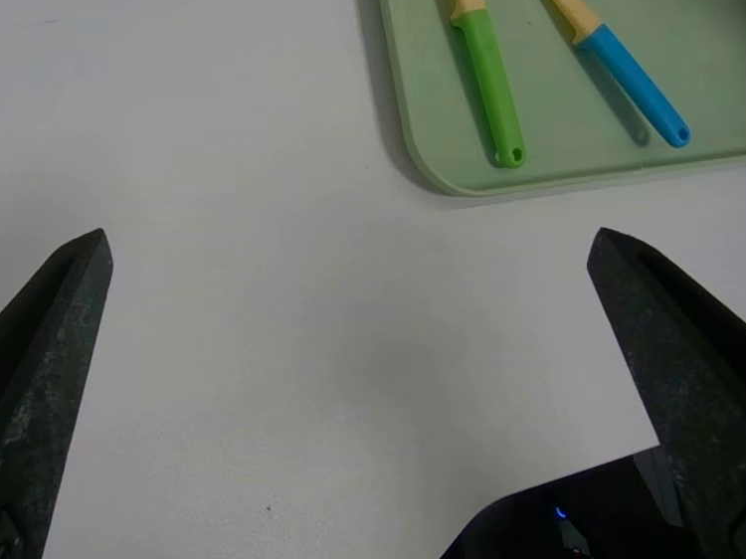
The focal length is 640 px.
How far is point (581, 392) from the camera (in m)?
0.325
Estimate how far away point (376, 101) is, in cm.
30.2
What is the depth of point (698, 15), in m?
0.366
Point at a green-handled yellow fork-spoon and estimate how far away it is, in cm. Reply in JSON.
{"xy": [469, 17], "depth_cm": 30.3}
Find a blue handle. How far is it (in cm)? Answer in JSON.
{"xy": [602, 42], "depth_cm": 32.6}
